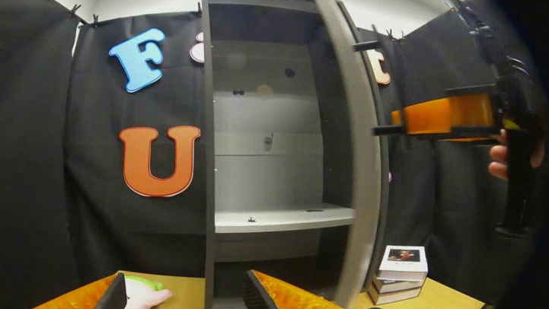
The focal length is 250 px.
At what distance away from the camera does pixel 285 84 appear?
731 mm

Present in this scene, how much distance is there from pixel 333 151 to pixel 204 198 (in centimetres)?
45.4

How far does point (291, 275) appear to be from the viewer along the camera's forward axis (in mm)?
557

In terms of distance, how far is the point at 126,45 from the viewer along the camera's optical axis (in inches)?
31.79

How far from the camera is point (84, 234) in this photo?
0.68 m

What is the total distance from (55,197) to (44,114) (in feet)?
1.17

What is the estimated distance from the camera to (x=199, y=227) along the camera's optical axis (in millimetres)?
767

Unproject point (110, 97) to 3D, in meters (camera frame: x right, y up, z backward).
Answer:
(-0.625, 0.273, -0.776)

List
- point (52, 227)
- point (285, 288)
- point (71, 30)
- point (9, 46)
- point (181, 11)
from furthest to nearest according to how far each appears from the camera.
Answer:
point (181, 11)
point (71, 30)
point (52, 227)
point (9, 46)
point (285, 288)

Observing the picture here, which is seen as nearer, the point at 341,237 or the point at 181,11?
the point at 341,237

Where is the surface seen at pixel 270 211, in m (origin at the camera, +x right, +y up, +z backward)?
(-0.005, -0.159, -0.589)

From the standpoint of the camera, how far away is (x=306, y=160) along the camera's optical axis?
2.388ft

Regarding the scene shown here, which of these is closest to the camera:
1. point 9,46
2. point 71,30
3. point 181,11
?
point 9,46

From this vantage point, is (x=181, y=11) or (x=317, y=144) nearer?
(x=317, y=144)

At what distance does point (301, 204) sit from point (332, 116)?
0.30 meters

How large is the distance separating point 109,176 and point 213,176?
1.904 feet

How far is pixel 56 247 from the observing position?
551 mm

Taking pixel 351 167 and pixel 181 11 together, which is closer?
pixel 351 167

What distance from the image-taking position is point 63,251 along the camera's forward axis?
579mm

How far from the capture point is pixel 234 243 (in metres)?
0.63

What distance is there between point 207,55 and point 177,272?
0.80m

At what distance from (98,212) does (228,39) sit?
836 millimetres

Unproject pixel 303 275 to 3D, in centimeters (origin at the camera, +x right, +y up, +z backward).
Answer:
(9.7, -34.1, -55.4)
